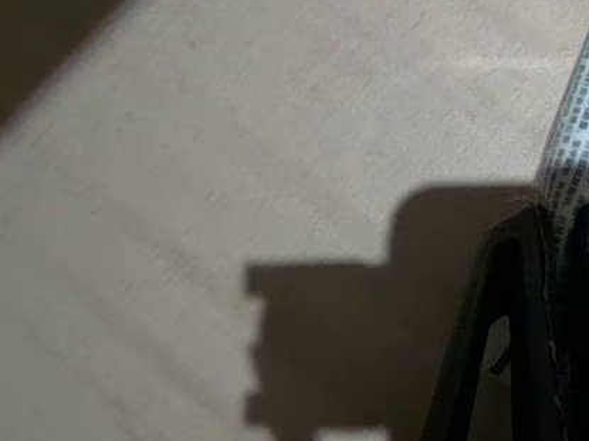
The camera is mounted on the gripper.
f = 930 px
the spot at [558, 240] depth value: 12 cm
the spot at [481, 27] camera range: 13 cm
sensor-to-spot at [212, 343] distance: 13 cm
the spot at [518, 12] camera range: 13 cm
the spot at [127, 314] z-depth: 14 cm
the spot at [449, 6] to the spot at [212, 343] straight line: 6 cm
